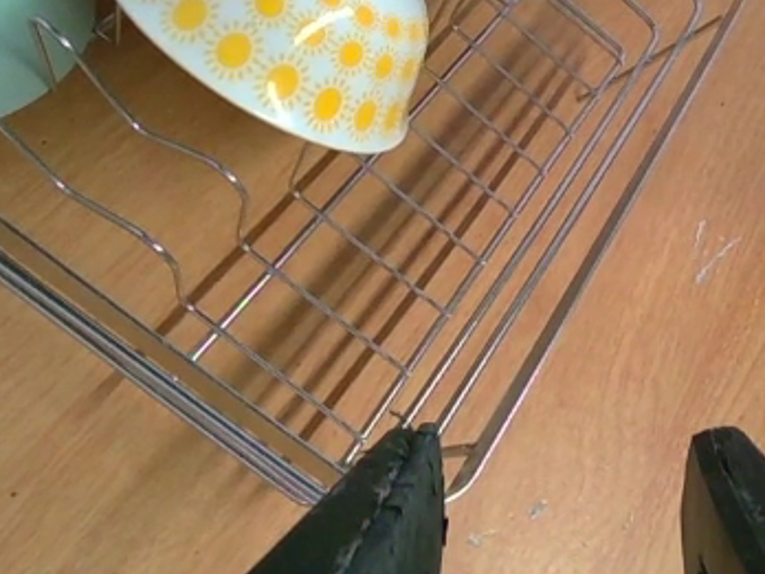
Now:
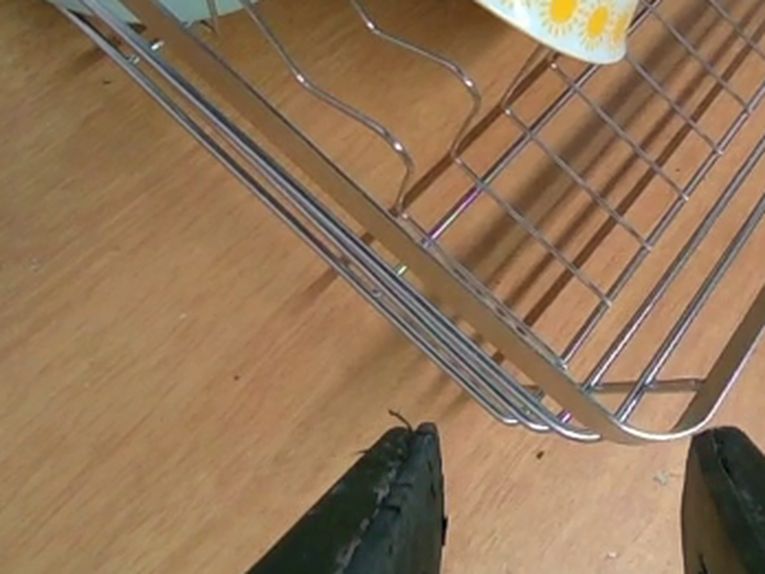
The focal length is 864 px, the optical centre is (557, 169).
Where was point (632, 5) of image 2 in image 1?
[403, 95]
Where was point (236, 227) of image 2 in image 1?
[11, 337]
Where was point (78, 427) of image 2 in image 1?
out of view
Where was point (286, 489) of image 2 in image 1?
out of view
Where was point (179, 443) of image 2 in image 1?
out of view
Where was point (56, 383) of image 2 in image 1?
out of view
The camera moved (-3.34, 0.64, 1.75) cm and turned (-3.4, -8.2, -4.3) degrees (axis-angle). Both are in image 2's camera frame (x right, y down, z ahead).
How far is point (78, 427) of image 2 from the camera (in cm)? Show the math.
Same point in image 1: out of view, so can't triangulate
Depth by eye ≈ 25.2 cm
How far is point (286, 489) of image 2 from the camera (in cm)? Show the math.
Same point in image 1: out of view, so can't triangulate
Depth by eye ≈ 26.9 cm
